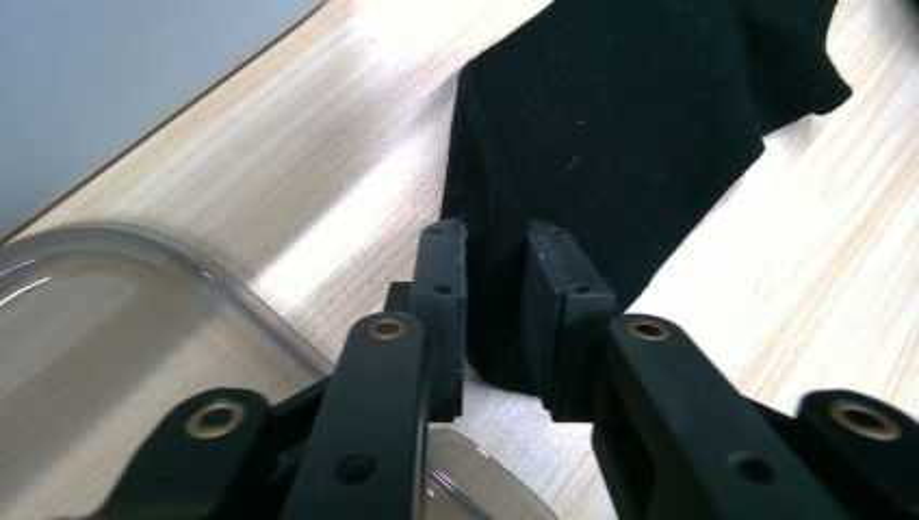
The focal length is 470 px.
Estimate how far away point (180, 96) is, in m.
0.116
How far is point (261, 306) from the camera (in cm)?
11.3
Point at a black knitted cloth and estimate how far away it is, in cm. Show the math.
Pixel: (620, 102)
Opposite edges: (511, 35), (692, 225)
Size in the image = √((692 - 511)² + (225 - 35)²) = 262 px
Real size ≈ 7.8 cm
Depth = focal length · real size / size in the image = 470 · 7.8 / 262 = 14.0 cm
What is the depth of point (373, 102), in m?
0.131
